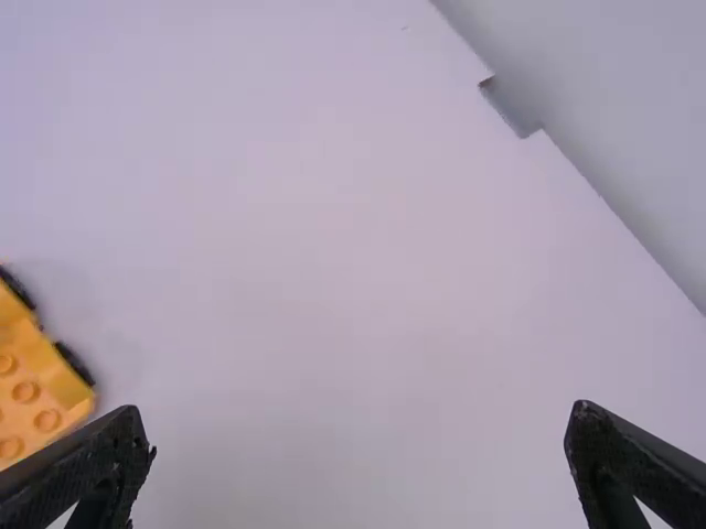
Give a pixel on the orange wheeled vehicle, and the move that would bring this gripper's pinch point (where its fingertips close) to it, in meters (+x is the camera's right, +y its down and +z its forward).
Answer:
[39,380], offset (-0.137, 0.013, 0.090)

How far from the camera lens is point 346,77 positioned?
0.338 m

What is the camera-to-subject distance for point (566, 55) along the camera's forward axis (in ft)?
1.195

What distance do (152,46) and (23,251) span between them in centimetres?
16.4

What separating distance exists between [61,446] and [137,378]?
16.0cm

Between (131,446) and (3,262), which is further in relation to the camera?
(3,262)

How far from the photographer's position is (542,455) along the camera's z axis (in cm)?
27.0

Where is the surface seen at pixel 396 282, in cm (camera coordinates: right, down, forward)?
(2.8, 0.9, 28.4)

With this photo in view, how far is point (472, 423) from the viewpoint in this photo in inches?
10.38

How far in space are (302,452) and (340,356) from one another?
0.056 meters

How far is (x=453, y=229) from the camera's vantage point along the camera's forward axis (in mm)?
315

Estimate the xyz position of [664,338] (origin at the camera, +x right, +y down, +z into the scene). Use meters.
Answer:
(0.246, 0.055, 0.339)

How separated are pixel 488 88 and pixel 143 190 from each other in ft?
0.988

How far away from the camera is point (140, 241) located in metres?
0.244

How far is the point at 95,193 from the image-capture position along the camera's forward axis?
0.807 ft

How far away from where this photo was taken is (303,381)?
24.3 cm

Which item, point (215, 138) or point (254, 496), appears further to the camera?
point (215, 138)

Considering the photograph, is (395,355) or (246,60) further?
(246,60)
